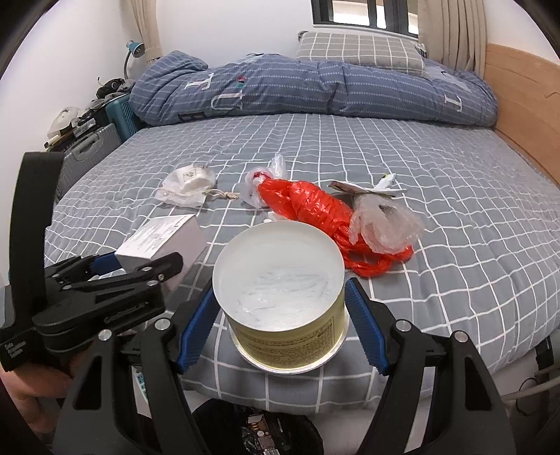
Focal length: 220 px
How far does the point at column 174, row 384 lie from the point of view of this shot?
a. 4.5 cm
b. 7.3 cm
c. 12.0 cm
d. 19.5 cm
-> a. 4.5 cm
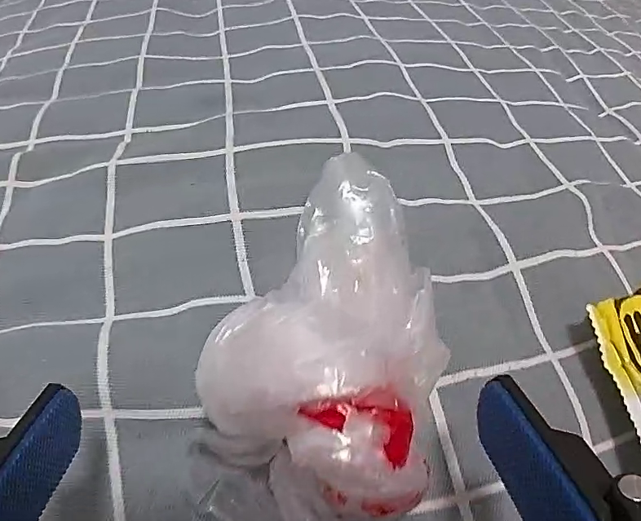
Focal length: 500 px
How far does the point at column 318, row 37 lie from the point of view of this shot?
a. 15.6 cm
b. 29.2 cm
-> b. 29.2 cm
